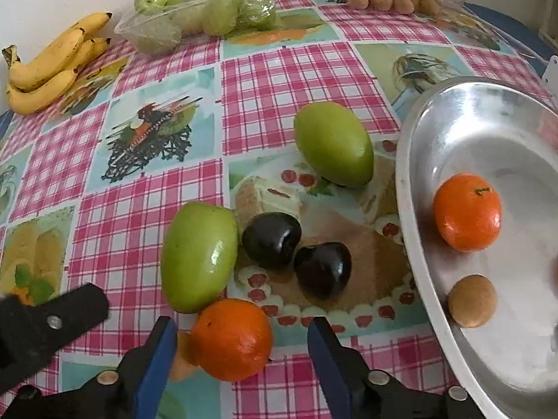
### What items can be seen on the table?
Bananas, green and orange fruits, dark round fruits, metal tray

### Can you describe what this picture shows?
A gripper reaches toward an orange fruit on a patterned tablecloth, with other fruits and a shiny metal tray around it.

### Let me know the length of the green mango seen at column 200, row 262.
2.1 inches

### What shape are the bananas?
Long and curved

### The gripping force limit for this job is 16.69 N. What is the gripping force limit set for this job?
16.69 N

